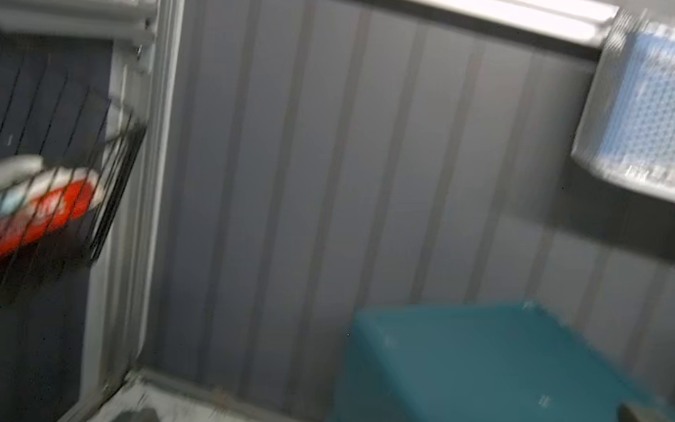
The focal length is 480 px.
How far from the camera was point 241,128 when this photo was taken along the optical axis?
521 mm

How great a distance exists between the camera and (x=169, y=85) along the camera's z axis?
20.69 inches

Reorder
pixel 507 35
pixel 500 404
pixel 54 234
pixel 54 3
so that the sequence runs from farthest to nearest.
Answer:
pixel 507 35
pixel 54 3
pixel 500 404
pixel 54 234

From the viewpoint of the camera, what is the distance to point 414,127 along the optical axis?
1.559 ft

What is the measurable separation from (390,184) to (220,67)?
8.48 inches

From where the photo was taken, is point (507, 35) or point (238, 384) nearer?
point (507, 35)

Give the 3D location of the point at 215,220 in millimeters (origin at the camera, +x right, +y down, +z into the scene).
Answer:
(-133, 7, 554)

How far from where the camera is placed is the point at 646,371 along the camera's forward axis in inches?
18.58

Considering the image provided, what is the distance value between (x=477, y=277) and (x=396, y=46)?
23.7 centimetres

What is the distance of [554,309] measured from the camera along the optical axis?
482mm

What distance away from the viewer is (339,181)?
0.507 metres

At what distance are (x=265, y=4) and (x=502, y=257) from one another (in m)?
0.344

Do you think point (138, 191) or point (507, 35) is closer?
point (507, 35)

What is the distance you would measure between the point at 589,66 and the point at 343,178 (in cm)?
26.4

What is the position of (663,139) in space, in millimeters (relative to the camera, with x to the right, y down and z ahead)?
(242, -50, 329)

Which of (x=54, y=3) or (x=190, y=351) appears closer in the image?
(x=54, y=3)

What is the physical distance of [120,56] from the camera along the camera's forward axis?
481 mm

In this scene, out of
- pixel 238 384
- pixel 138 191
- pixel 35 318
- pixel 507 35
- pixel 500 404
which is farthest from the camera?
pixel 238 384

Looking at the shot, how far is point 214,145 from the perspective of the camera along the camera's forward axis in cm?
53.4

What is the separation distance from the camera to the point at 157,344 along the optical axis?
61.2cm

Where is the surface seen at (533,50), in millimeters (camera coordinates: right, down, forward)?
(189, -144, 431)

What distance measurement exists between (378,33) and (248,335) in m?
0.349

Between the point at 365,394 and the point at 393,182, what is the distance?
0.724 feet
